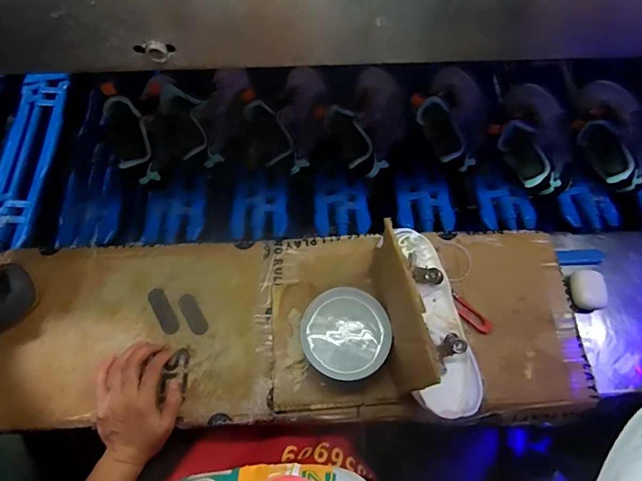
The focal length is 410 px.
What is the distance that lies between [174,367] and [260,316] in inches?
5.17

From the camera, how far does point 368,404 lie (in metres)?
0.517

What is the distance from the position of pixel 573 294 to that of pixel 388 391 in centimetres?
30.8

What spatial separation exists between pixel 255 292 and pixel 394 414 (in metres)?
0.246

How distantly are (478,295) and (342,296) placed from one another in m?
0.216

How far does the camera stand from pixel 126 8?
306 mm

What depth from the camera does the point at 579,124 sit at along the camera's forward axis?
0.691 metres

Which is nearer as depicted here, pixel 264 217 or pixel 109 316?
pixel 109 316

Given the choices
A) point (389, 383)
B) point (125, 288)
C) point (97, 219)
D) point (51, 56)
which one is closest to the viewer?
point (51, 56)

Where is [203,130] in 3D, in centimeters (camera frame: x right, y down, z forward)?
(-19.6, -18.4, 67.6)

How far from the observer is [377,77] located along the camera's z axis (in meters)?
0.773

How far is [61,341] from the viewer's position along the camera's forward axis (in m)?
0.557

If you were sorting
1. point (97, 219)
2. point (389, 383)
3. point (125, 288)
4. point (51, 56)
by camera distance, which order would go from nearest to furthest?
point (51, 56) < point (389, 383) < point (125, 288) < point (97, 219)

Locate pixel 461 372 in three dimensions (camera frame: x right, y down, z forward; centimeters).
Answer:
(17.6, 16.5, 50.7)

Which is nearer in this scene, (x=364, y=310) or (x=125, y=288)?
(x=364, y=310)

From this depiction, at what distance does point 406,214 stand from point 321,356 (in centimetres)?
30.6

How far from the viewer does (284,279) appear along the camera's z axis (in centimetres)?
59.0

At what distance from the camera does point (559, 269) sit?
60.8 centimetres

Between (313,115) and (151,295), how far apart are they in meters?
0.394

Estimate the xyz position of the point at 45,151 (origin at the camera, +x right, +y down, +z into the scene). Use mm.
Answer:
(-520, -168, 765)

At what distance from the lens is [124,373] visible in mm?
507

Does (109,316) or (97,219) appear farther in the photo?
(97,219)

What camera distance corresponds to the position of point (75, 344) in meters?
0.554
